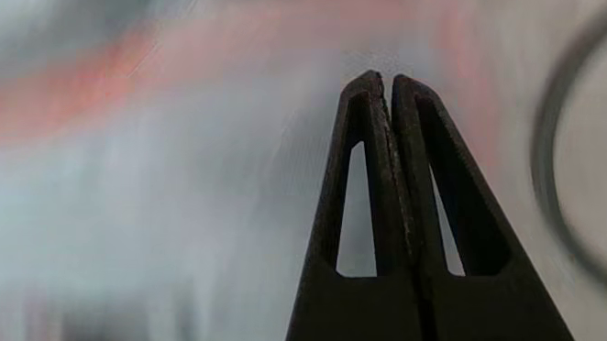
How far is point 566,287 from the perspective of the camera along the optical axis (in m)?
0.435

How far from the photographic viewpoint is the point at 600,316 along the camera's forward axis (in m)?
0.436

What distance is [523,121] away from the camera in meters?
0.399

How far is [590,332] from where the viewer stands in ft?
1.453

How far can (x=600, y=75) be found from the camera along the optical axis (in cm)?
37.7
